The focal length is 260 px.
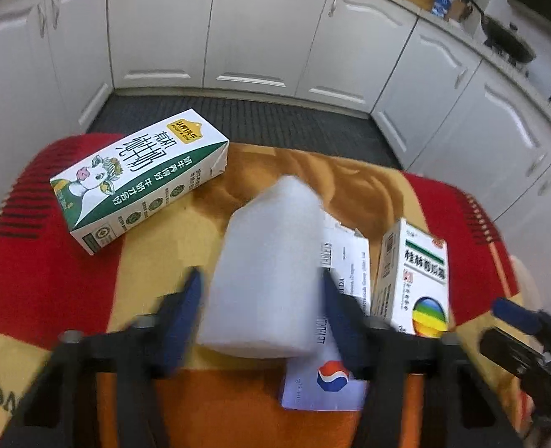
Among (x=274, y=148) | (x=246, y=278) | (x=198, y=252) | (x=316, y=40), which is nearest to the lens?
(x=246, y=278)

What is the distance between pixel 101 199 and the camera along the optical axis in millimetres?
117

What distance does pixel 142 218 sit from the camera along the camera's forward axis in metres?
0.149

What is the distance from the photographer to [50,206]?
0.453 ft

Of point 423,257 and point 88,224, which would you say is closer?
point 88,224

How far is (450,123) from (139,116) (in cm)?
129.3

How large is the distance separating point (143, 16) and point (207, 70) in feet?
1.334

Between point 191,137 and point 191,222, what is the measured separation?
5.7 cm

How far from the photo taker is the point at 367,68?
1.042 m

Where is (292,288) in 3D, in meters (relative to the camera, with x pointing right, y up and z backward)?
(0.007, -0.026, -0.101)

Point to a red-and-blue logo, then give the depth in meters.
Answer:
[326,386], 0.111 meters

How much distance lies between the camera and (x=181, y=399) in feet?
0.350

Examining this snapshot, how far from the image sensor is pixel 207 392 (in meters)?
0.113

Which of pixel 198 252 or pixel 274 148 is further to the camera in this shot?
pixel 274 148

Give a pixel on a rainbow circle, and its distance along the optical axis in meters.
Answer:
[429,318], 0.132 meters

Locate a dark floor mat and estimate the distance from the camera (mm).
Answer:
(247, 124), 1057 mm

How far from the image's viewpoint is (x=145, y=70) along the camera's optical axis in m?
0.913

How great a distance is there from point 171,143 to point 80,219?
0.246 ft

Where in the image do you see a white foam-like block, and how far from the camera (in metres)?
(268,248), 0.111 metres

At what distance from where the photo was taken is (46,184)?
0.146 metres

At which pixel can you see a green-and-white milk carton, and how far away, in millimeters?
(139, 174), 131 millimeters

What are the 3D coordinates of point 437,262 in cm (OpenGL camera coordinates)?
(12.0, -2.9, -16.0)
